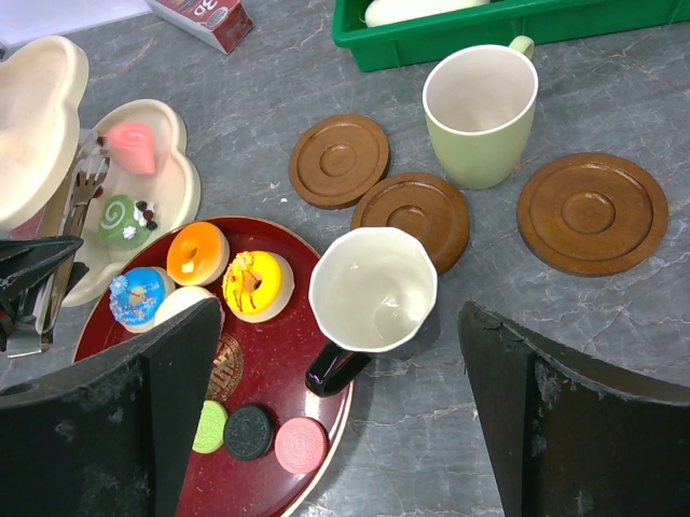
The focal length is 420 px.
(1) How far would I have to move to get from the pale green mug at [480, 113] to the black mug at [372, 292] in a straight line? Reply in plain English.
Solution: Around 189 mm.
(2) How far would I have to move to get from the surface at [480, 456] to the surface at [31, 346] in a straight line? Reply in plain English.
Solution: Around 363 mm.
(3) How far would I have to move to get from the surface at [60, 408] to the surface at [228, 311] in a straight line? Reply in plain English.
Solution: Around 362 mm.
